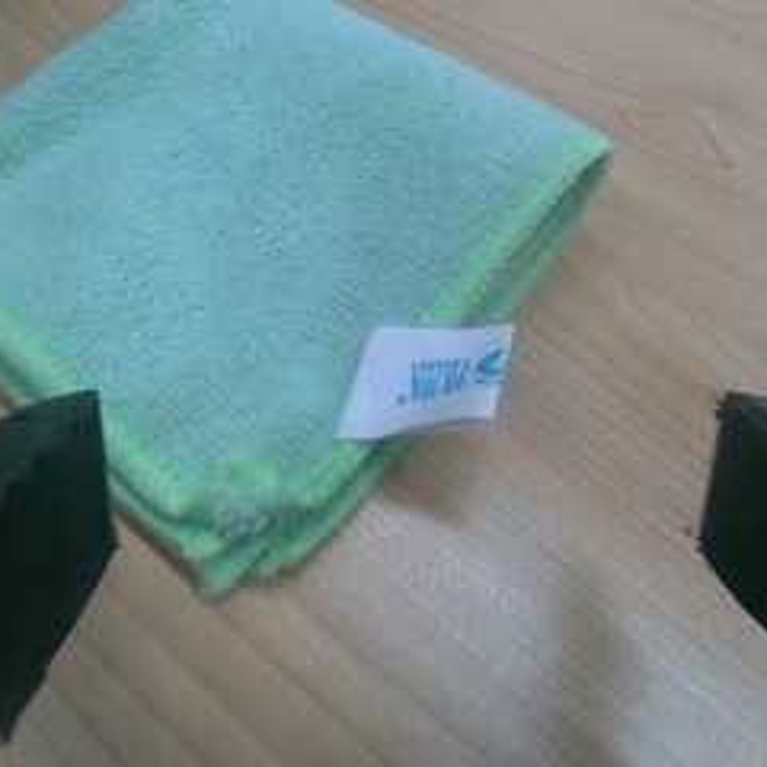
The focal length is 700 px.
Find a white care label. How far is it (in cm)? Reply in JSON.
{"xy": [433, 372], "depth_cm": 12.4}
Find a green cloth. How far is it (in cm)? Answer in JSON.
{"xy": [254, 183], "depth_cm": 15.2}
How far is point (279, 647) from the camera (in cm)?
12.4
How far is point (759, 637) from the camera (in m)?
0.12
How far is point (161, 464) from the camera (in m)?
0.12
